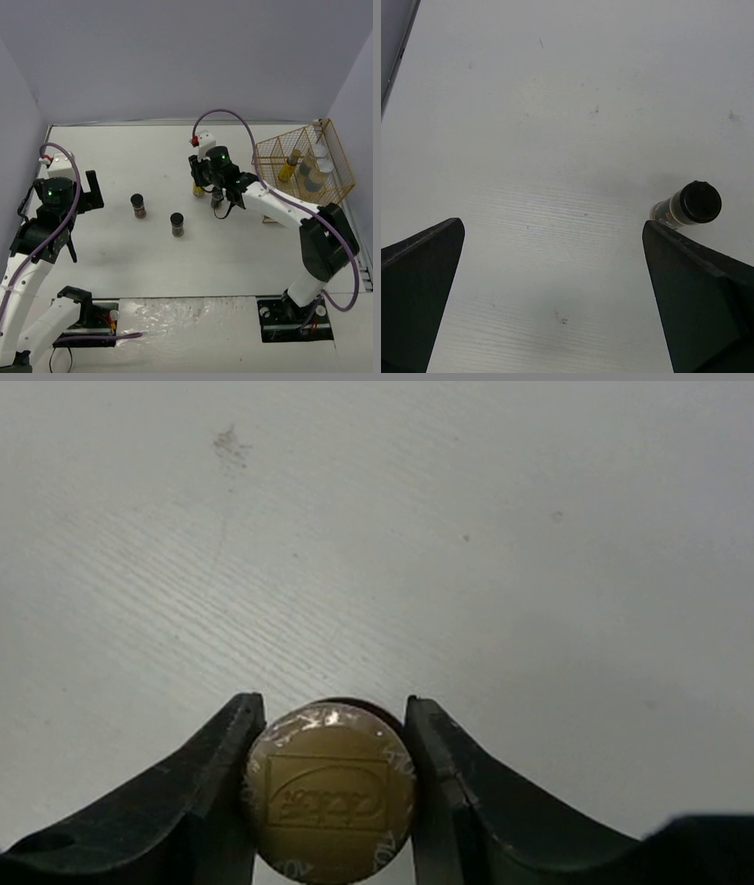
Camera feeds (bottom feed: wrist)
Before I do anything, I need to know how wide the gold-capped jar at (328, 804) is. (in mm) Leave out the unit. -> 27
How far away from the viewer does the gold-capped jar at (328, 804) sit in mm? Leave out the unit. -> 110
